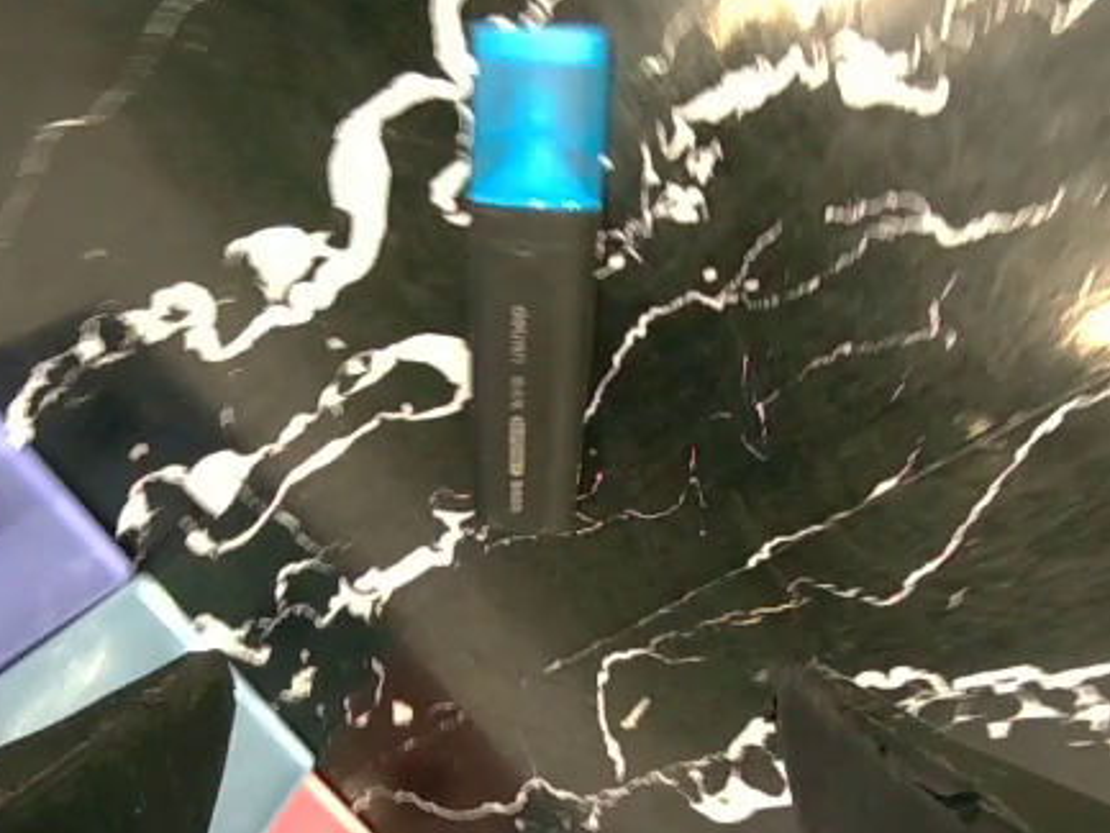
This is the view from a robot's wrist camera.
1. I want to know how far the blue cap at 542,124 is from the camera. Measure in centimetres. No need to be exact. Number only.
19
